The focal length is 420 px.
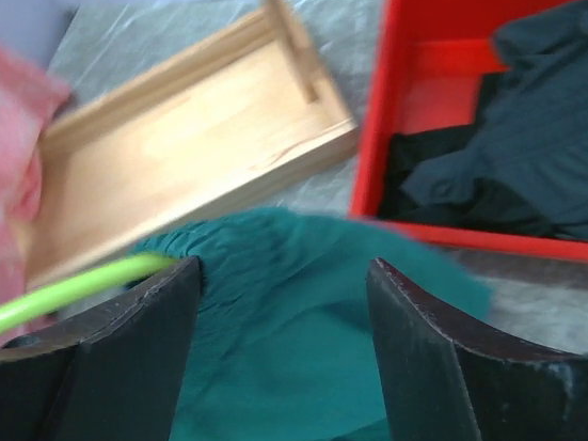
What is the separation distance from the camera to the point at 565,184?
0.354 meters

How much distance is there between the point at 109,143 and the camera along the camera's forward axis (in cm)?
60.9

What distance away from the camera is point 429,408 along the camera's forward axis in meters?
0.076

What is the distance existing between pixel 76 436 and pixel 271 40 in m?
0.581

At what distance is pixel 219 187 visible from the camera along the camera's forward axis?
469mm

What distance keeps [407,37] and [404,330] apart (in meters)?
0.480

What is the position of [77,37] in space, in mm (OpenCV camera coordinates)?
(-383, -323, 732)

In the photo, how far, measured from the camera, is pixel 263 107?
547mm

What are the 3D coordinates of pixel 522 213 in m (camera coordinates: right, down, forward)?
(0.199, -0.007, 0.362)

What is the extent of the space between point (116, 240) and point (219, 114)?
0.211 m

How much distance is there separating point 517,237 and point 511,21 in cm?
26.4

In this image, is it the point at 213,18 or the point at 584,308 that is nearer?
the point at 584,308

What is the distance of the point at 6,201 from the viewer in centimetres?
53.3

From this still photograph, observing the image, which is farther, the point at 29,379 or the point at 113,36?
the point at 113,36

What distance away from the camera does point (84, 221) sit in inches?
22.61

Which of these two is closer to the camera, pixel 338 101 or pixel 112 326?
pixel 112 326

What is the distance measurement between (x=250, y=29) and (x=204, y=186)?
22.0cm

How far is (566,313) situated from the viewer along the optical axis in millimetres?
374

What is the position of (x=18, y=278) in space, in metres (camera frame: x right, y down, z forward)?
(-0.334, 0.070, 0.507)

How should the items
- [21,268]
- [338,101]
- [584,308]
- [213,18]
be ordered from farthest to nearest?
[213,18], [21,268], [338,101], [584,308]

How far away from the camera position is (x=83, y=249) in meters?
0.559

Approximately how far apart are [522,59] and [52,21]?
789 millimetres

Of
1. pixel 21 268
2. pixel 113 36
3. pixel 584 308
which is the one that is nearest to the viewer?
pixel 584 308
